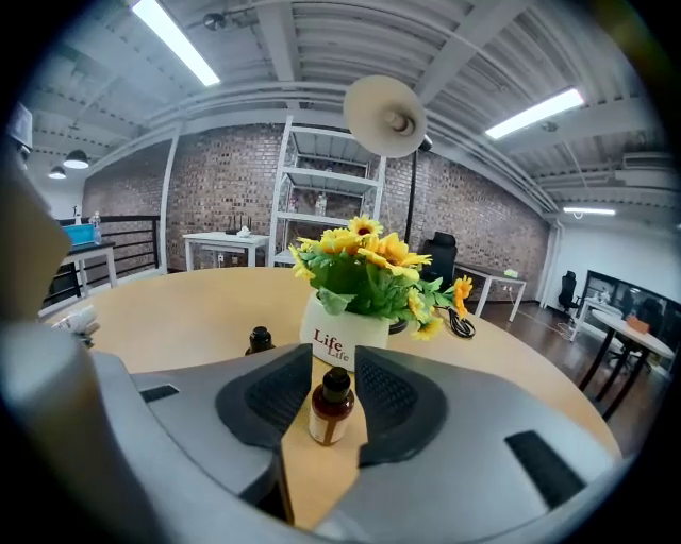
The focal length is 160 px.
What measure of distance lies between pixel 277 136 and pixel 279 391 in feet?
8.763

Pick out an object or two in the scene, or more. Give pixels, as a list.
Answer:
- amber bottle (332, 406)

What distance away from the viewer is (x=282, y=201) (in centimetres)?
197.8

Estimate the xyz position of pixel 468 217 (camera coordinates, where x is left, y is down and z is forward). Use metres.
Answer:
(-2.215, -0.815, 2.209)

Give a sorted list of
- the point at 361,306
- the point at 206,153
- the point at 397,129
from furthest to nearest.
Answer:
the point at 206,153 → the point at 397,129 → the point at 361,306

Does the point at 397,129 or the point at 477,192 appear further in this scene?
the point at 477,192

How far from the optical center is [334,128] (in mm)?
1831

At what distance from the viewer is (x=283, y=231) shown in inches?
80.47

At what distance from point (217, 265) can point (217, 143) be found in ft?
6.072

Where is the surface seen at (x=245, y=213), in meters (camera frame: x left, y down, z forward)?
(1.283, -0.731, 2.001)

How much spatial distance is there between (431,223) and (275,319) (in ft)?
8.404

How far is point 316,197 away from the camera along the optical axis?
2008mm

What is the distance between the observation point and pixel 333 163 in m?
1.925

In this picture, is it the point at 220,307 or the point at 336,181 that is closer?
the point at 220,307

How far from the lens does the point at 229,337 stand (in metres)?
0.203

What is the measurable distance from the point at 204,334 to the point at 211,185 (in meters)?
2.689

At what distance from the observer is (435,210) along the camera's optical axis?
215.6 centimetres

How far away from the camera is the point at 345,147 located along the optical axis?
152.2cm
